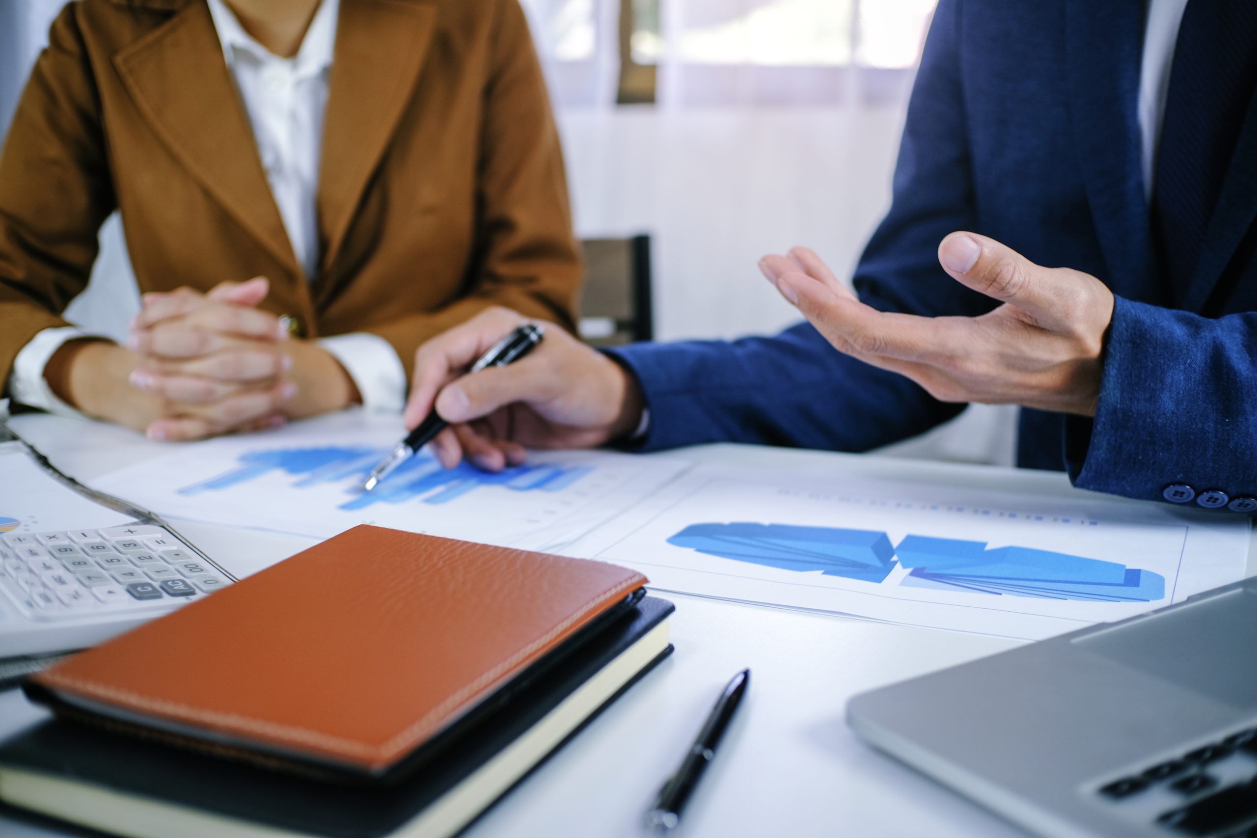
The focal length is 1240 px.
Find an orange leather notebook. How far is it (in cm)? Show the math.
Location: (344, 647)
Edge pixels: (38, 697), (641, 587)
Span in the image = √((641 − 38)² + (697 − 587)²) = 613 px
Real span ≈ 20.0 cm
Depth = focal length × real span / span in the image = 1240 × 20.0 / 613 = 40.5 cm
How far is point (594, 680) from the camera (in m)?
0.422
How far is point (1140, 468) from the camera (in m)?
0.587
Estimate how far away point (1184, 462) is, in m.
0.583
